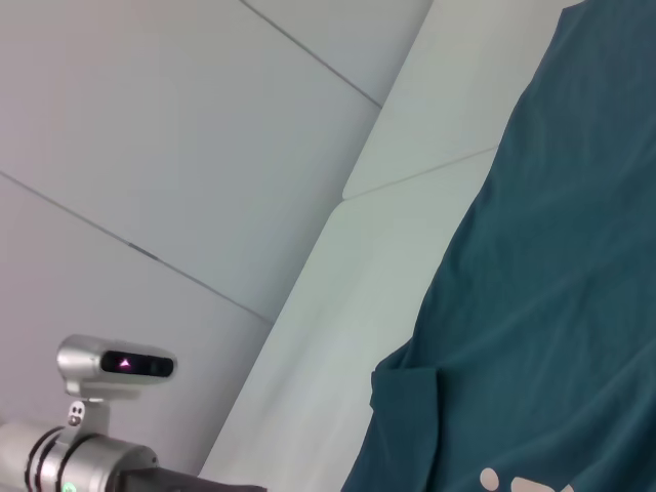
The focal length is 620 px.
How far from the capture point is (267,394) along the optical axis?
813 millimetres

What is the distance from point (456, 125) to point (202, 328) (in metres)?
0.477

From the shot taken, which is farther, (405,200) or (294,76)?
(294,76)

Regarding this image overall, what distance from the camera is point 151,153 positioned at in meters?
0.924

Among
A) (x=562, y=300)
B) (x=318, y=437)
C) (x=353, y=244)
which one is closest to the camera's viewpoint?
(x=562, y=300)

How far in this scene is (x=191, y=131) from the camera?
37.42 inches

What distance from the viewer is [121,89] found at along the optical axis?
2.995 feet

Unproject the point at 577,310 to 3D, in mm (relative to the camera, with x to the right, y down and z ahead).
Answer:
(154, 38, 396)

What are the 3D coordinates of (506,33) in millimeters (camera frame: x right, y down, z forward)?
(213, -266, 771)

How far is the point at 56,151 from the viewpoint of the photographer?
2.862ft

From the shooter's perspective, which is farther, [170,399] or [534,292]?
[170,399]

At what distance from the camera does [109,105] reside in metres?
0.904

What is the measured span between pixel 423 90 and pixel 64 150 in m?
0.519

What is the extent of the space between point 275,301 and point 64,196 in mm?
344

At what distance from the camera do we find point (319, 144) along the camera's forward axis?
1037 millimetres

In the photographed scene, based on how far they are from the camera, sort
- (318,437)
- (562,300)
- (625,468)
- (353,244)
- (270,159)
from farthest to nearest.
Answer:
(270,159), (353,244), (318,437), (562,300), (625,468)

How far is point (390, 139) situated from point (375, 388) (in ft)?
1.639

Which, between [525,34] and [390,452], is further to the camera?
[525,34]

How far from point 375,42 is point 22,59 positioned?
562 mm

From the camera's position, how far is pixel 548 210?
47.5 cm

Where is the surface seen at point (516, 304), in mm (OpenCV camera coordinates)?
(132, 40, 450)

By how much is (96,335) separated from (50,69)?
0.378 m

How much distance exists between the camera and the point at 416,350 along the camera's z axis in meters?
0.519
